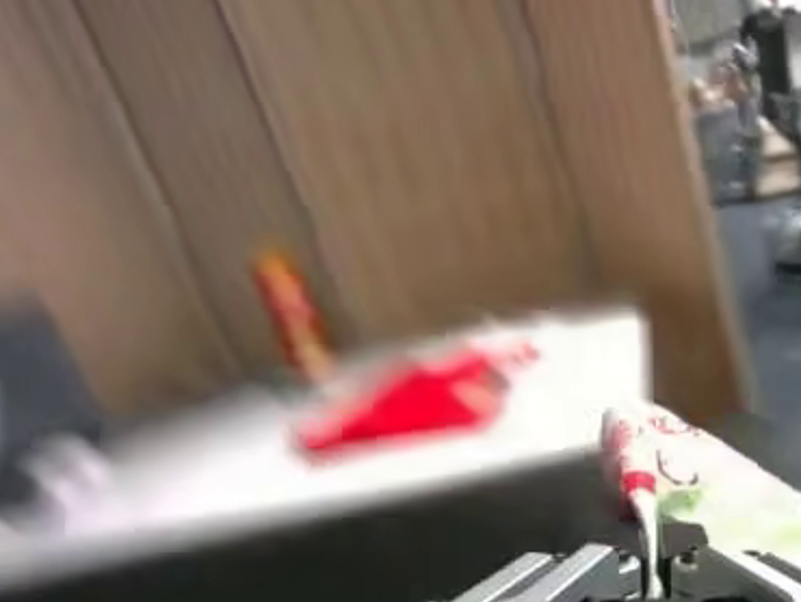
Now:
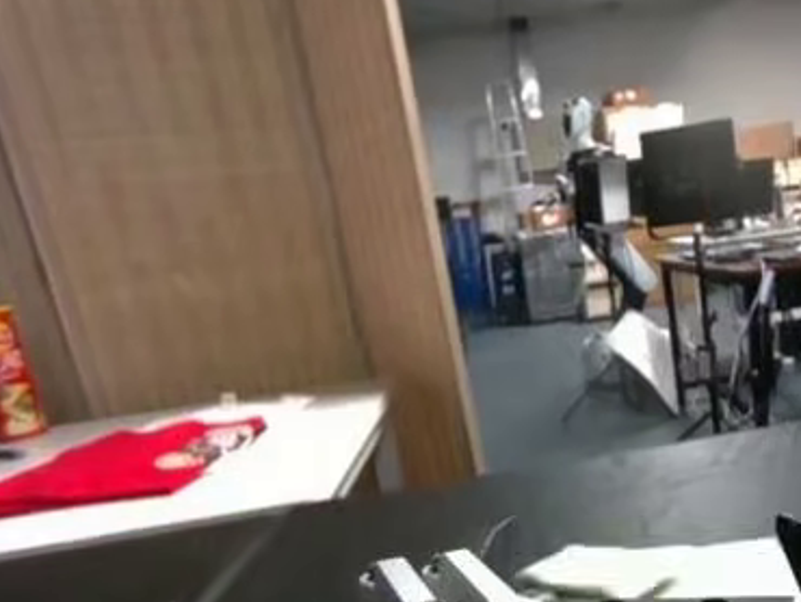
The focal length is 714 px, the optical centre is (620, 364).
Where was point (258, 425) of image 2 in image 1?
[532, 352]
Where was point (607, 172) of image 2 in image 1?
[792, 32]
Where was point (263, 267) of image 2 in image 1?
[489, 181]
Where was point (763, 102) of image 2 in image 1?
out of view
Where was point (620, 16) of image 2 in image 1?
out of view
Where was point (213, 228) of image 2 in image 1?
[440, 146]
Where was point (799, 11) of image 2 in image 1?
out of view
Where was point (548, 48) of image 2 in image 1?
out of view
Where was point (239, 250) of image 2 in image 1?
[466, 166]
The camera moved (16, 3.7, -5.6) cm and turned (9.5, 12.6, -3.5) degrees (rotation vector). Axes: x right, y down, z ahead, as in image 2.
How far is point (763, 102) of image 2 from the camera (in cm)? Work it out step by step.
Same point in image 1: out of view, so can't triangulate
Estimated depth ≈ 689.6 cm
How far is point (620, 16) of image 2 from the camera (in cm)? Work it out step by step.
Same point in image 1: out of view, so can't triangulate
Estimated depth ≈ 675.9 cm
